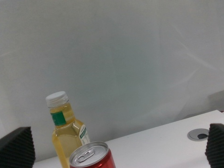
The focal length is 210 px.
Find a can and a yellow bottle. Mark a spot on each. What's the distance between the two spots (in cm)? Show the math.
Can: pixel (93, 158), depth ≈ 26.5 cm
Yellow bottle: pixel (65, 133), depth ≈ 40.4 cm
Offset in the image plane ≈ 6.5 cm
Depth offset = 40.4 − 26.5 = 13.9 cm
Distance = √(offset in the image plane² + depth offset²) = √(6.5² + 13.9²) = 15.3 cm
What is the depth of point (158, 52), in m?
0.609
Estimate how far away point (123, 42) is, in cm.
58.5
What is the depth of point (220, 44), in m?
0.638
